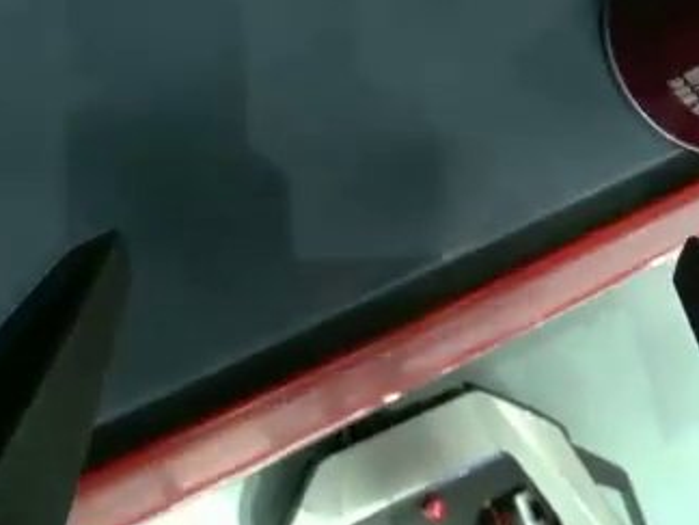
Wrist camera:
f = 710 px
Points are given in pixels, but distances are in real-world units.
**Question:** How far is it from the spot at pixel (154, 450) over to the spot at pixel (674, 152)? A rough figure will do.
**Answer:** The distance is about 158 mm.

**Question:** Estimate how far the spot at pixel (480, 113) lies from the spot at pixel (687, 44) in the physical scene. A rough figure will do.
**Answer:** Somewhere around 51 mm.

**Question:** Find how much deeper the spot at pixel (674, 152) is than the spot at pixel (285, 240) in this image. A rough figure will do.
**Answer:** Depth difference is 28 mm.

